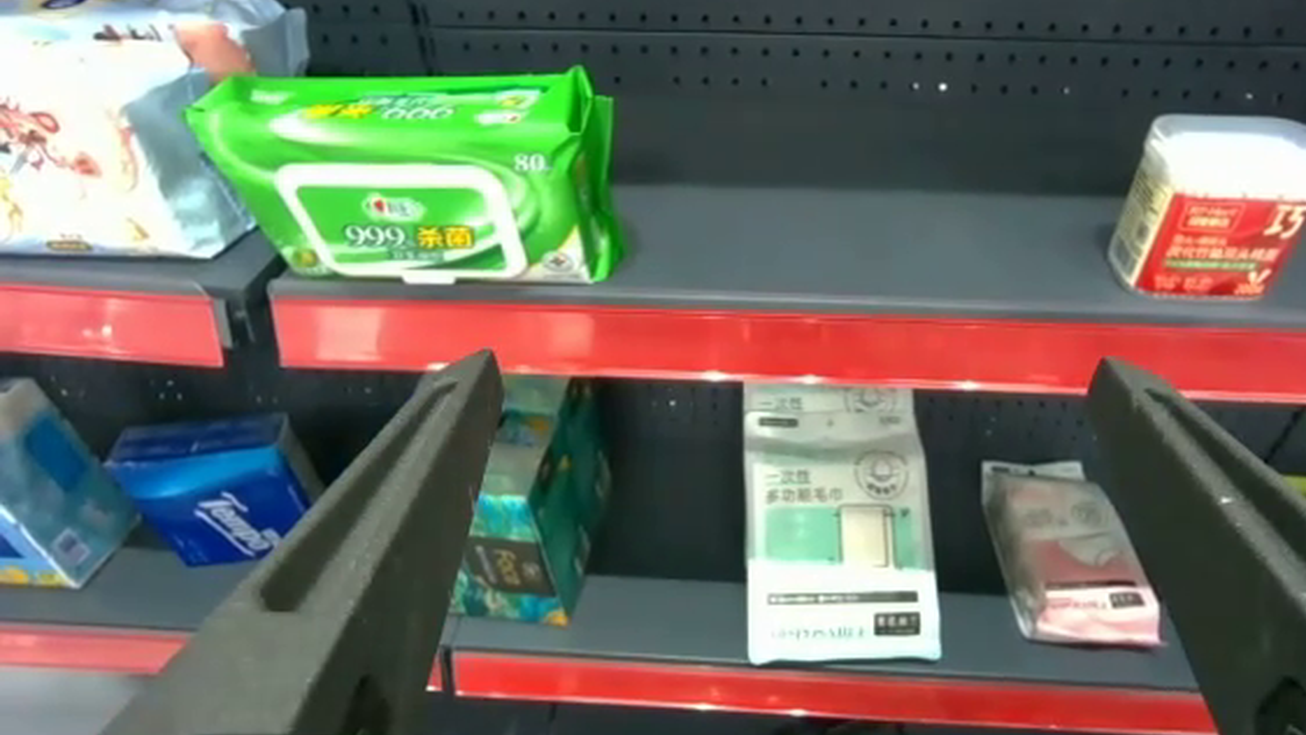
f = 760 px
**How much is the width of the green wipes pack at <426, 180> (mm)?**
105

**What's the distance to the shelf board at <926, 289> from the camera position (mm)?**
422

**If you measured the green wipes pack at <426, 180> with a tape, what would you get along its longest side (mm)?**
185

**Determine the distance from the shelf board at <926, 289> to the green wipes pack at <426, 180>. (in mm)**
265

**How far away from the viewer does the green wipes pack at <426, 180> sit (mm)?**
370

